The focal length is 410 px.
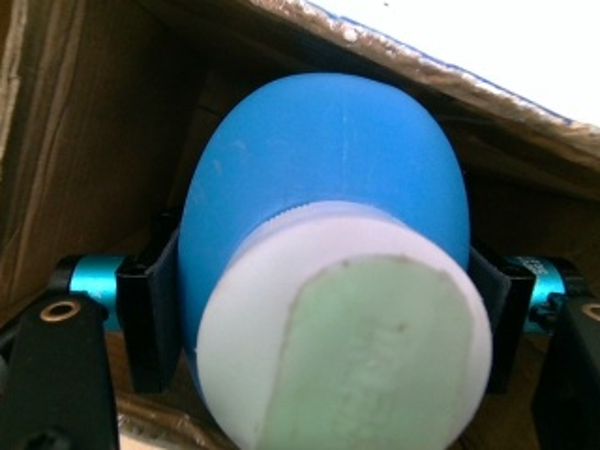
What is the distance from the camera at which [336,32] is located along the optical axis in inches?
2.88

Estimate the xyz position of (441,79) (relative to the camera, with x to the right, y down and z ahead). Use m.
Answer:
(0.025, -0.026, 0.075)

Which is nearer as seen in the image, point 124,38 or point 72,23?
point 72,23

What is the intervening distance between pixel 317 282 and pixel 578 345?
0.149 ft

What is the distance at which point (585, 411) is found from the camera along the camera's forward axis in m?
0.063

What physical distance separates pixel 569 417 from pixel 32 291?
13.3 centimetres

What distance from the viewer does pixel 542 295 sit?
85 millimetres

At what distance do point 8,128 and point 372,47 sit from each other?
7.4 centimetres

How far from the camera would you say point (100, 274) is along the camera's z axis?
0.079 metres

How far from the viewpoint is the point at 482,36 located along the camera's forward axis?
22.6 centimetres

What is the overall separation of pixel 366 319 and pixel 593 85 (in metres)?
0.246

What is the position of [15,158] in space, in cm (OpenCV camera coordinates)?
(-6.3, -1.5, 8.6)

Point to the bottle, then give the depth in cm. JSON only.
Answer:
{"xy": [323, 179], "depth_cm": 7.2}

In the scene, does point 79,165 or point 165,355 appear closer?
point 165,355

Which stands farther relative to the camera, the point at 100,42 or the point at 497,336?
the point at 100,42

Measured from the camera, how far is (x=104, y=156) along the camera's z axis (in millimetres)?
133

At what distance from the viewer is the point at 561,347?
73 millimetres

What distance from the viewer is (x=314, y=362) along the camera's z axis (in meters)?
0.056
